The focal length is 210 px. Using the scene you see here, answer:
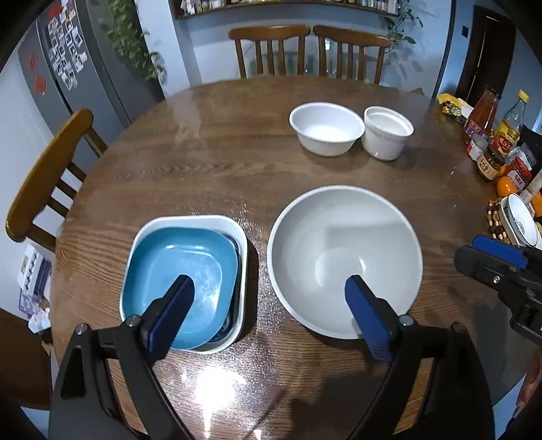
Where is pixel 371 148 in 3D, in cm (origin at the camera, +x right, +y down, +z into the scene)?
(15.7, -11.6, 28.9)

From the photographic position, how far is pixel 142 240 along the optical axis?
0.207m

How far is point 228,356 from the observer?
6.77 inches

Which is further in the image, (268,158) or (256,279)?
(268,158)

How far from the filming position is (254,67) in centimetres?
105.0

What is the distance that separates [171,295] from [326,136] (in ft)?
1.099

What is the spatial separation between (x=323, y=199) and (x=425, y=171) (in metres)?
0.242

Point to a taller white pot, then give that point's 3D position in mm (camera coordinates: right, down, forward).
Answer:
(388,132), at (164, -126, 242)

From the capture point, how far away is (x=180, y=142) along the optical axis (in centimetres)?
36.2

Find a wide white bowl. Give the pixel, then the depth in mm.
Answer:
(327, 129), 331 mm

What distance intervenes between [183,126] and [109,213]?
24.2cm

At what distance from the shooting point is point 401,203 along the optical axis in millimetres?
253

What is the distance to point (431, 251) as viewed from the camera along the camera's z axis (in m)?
0.211

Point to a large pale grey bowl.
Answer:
(346,261)

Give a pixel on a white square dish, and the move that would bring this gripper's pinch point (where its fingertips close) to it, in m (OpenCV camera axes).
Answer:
(193,220), offset (-0.091, -0.036, 0.098)

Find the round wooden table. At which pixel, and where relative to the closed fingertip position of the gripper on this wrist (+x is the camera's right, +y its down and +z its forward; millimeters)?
(220,152), offset (-87, -150, 199)

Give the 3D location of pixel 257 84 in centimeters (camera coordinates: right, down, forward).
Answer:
(-4.2, -37.9, 48.6)

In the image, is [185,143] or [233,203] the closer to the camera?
[233,203]

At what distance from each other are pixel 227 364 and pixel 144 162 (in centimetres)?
37.4

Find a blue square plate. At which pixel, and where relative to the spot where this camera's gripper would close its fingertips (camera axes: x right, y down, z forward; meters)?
(164, 265), offset (-0.124, 0.016, 0.082)

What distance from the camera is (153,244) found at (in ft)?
0.706

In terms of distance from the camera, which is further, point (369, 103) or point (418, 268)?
point (369, 103)

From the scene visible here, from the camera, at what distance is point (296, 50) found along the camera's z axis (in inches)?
37.76
